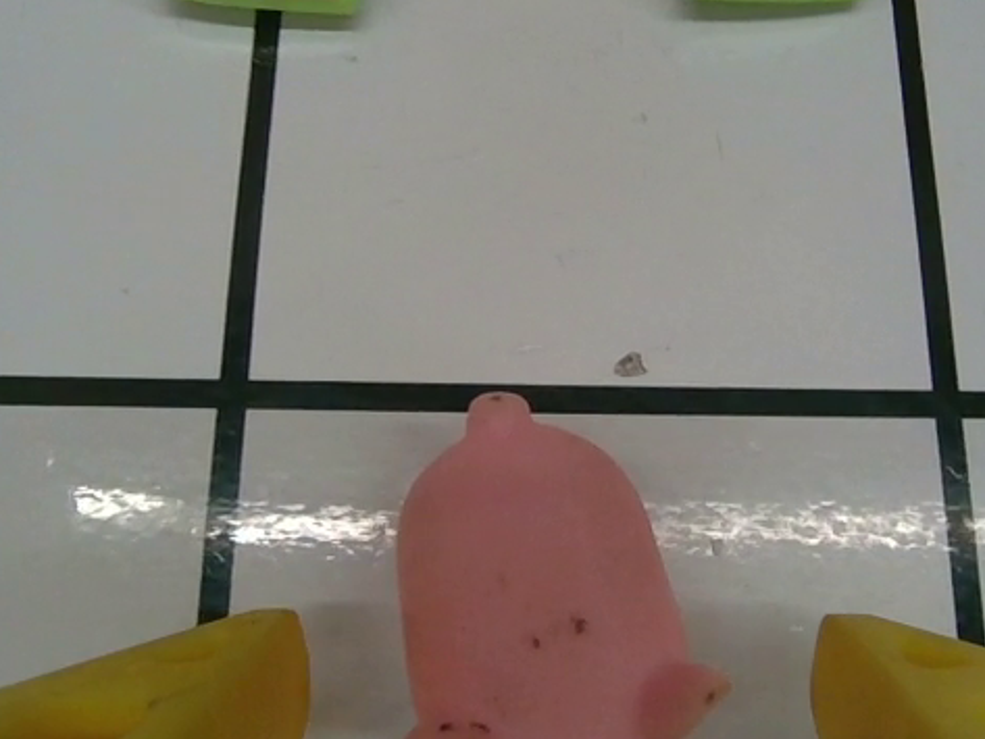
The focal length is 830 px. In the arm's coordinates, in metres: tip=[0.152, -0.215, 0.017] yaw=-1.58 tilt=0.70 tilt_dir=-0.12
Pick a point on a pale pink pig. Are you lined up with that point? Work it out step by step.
Pale pink pig: at (536, 650)
Where the gripper would land if lowered vertically: (560, 652)
Offset right in the picture ≈ -0.004 m
Offset up in the picture ≈ 0.001 m
Picture right, in the arm's axes = (cos(yaw), sin(yaw)) = (cos(-1.58), sin(-1.58)) = (-0.009, -1.000)
Picture up, in the arm's axes = (-sin(yaw), cos(yaw)) = (1.000, -0.009)
Move = offset right × picture right + offset up × picture up = -0.004 × (-0.009, -1.000) + 0.001 × (1.000, -0.009) = (0.001, 0.004) m
Goal = tip + move = (0.152, -0.215) + (0.001, 0.004) = (0.153, -0.211) m
Length of the move = √(0.001² + 0.004²) = 0.004 m
Lined up (within 0.02 m)? 0.004 < 0.02, so yes
